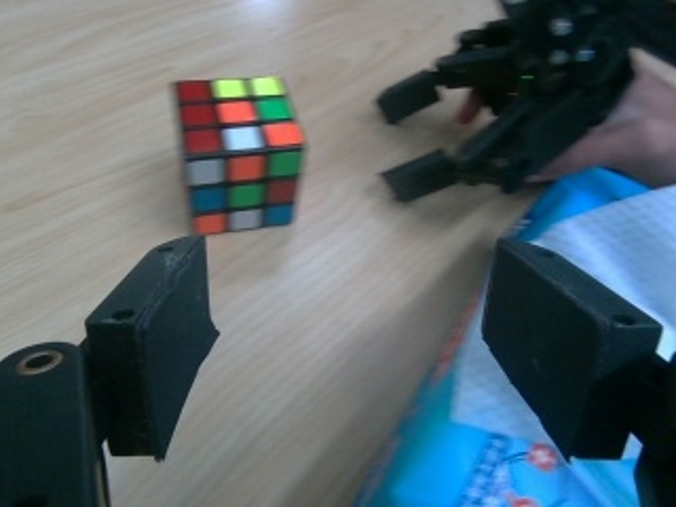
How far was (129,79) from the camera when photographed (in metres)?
0.303

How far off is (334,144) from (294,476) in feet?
0.656

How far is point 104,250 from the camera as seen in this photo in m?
0.224

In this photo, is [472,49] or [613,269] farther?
[472,49]

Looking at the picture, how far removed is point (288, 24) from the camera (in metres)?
0.377

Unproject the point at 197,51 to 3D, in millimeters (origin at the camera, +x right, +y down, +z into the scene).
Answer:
(-105, -150, 334)

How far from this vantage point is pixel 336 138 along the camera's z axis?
30.5cm

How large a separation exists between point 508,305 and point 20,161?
26.9 cm

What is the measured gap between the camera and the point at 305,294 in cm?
23.2

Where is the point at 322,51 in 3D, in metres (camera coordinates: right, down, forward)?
(-0.013, -0.160, 0.362)

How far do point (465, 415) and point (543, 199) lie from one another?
127 mm

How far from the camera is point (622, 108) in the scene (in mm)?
247

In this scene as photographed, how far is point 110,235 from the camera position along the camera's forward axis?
0.230 metres

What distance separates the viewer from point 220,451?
18.3cm

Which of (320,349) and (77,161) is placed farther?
(77,161)

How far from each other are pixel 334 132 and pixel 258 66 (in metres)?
0.085

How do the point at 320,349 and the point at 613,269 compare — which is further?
the point at 320,349
